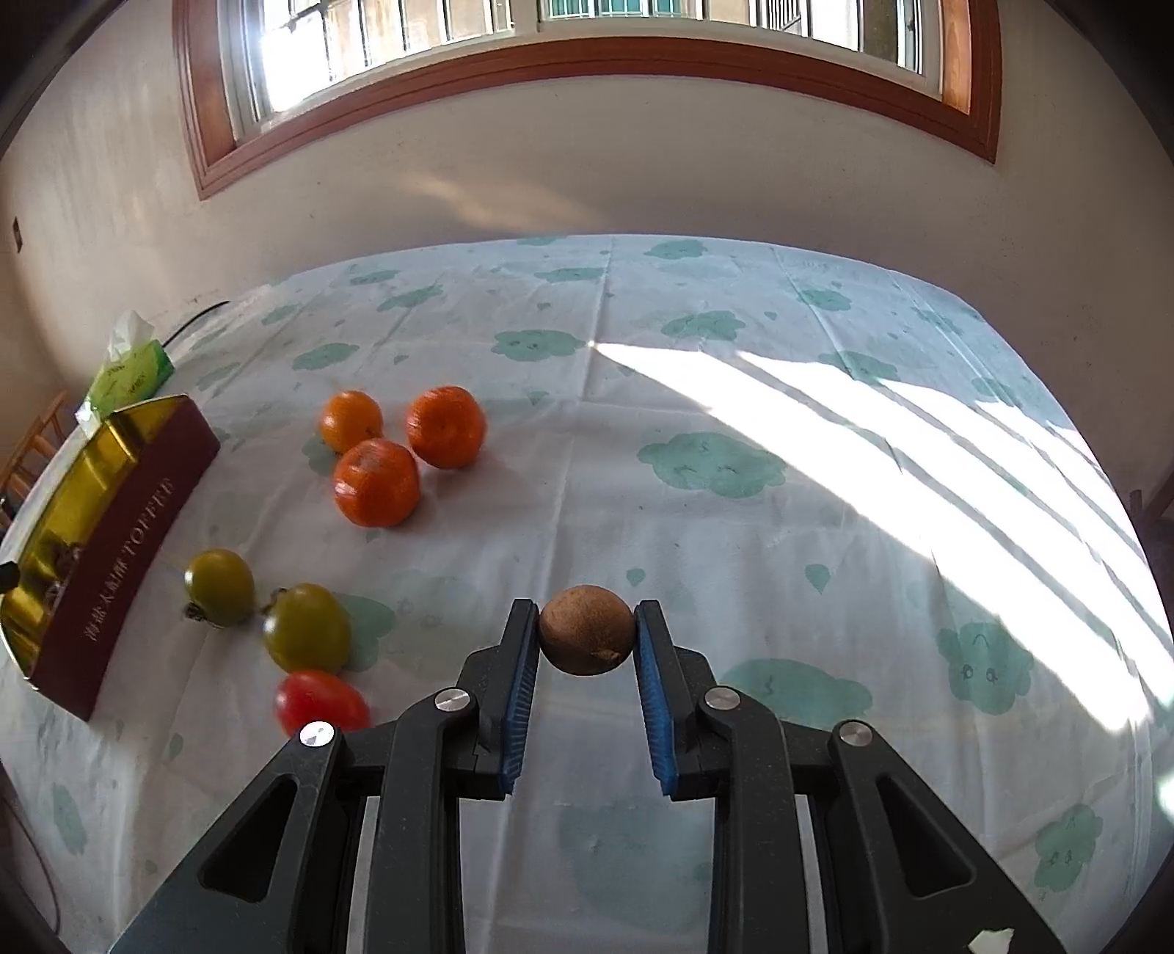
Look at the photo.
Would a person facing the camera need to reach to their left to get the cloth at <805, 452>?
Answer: yes
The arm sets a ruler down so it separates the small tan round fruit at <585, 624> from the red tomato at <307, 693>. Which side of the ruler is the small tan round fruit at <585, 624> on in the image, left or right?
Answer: right
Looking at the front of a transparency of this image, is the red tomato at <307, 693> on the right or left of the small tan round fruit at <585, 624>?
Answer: left
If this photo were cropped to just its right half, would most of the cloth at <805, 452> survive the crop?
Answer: yes
